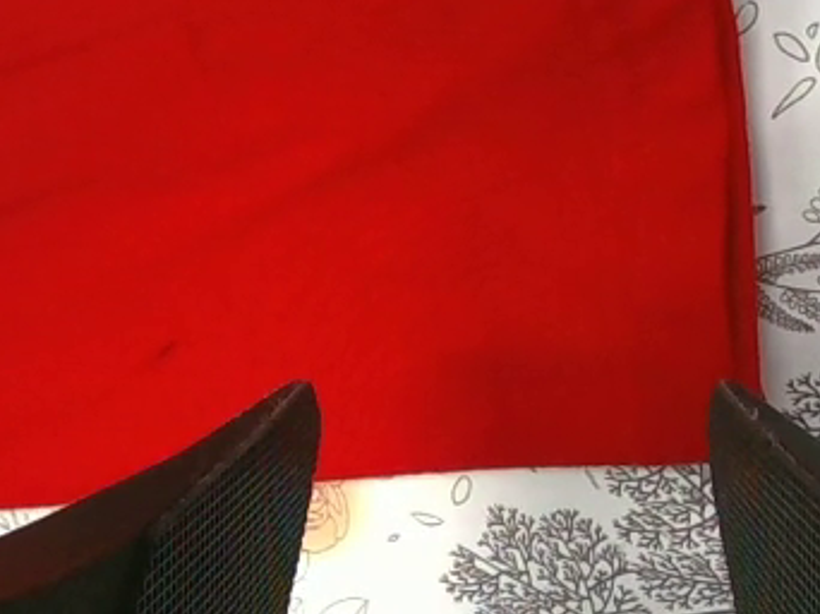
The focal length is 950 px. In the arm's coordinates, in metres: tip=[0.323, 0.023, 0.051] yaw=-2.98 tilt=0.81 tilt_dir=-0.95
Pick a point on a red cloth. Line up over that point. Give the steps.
Red cloth: pixel (221, 51)
Where the gripper would land: (592, 355)
Offset right in the image: about -0.084 m
Offset up in the image: about 0.059 m
Image right, in the arm's axes = (cos(yaw), sin(yaw)) = (cos(-2.98), sin(-2.98)) = (-0.987, -0.161)
Image up, in the arm's axes = (-sin(yaw), cos(yaw)) = (0.161, -0.987)
Move = offset right * image right + offset up * image up = -0.084 * (-0.987, -0.161) + 0.059 * (0.161, -0.987) = (0.092, -0.045) m
Goal = tip + move = (0.323, 0.023) + (0.092, -0.045) = (0.415, -0.022) m
Distance to move = sqrt(0.092^2 + (-0.045)^2) = 0.102 m
Already lined up (within 0.02 m)? 0.102 >= 0.02, so no
